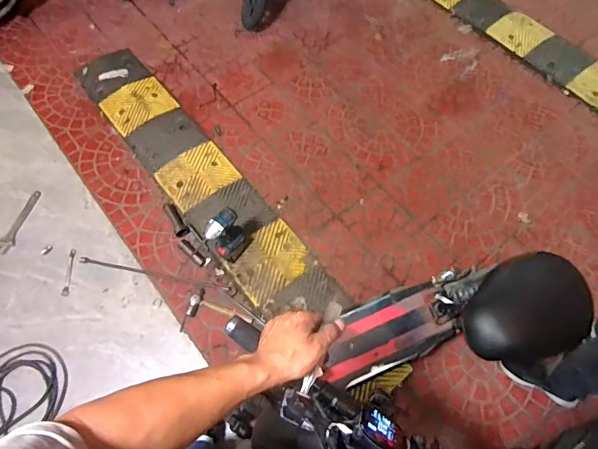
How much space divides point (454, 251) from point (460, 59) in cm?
107.9

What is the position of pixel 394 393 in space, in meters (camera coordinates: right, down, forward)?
(0.319, 0.569, 1.483)

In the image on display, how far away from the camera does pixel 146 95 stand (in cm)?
196.4

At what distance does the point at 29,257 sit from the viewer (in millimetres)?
1612

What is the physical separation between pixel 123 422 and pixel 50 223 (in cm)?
152.1

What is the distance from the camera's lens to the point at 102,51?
6.907 ft

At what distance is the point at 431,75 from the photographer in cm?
217.1

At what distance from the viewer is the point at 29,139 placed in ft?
6.174

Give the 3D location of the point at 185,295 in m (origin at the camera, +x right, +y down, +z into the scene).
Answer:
(-0.419, 0.262, 1.565)

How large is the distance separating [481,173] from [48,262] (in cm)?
182.1

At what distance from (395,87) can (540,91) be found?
69.9 cm

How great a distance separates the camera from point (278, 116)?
1.993 meters

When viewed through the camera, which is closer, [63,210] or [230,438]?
[230,438]

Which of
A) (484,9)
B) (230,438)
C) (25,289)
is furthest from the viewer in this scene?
(484,9)

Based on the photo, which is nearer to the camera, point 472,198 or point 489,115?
point 472,198

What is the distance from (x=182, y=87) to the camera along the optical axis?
203.2 cm

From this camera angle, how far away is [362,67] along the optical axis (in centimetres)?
215.7

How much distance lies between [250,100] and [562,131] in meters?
1.447

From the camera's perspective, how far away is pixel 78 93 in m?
1.974

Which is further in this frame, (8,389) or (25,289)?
(25,289)

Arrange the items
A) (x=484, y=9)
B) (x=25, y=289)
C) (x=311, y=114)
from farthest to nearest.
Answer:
(x=484, y=9) → (x=311, y=114) → (x=25, y=289)

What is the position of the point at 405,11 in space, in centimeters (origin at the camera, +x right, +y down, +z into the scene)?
(57.6, -115.7, 239.6)

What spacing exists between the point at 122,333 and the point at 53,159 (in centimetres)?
93.6
